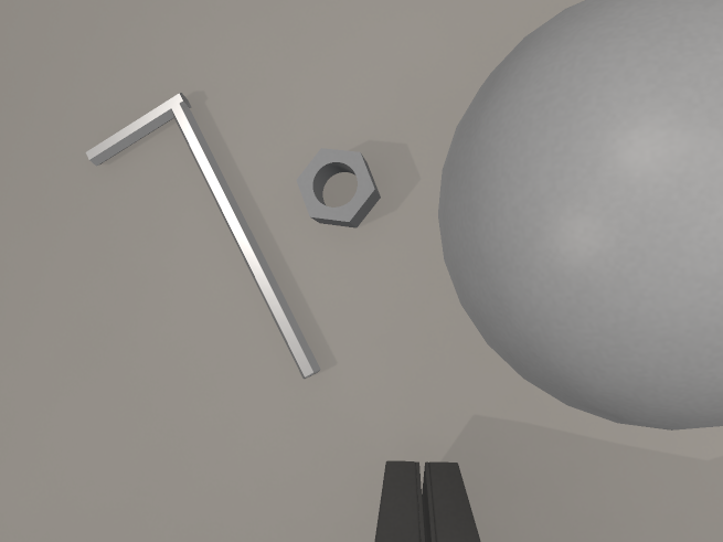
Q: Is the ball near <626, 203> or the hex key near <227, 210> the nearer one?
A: ball
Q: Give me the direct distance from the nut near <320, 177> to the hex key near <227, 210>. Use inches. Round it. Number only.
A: 1
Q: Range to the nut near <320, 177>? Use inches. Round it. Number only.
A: 5
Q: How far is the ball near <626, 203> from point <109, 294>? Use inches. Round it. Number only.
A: 5
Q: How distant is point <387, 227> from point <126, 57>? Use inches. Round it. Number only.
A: 3
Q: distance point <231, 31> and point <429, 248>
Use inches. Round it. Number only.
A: 3
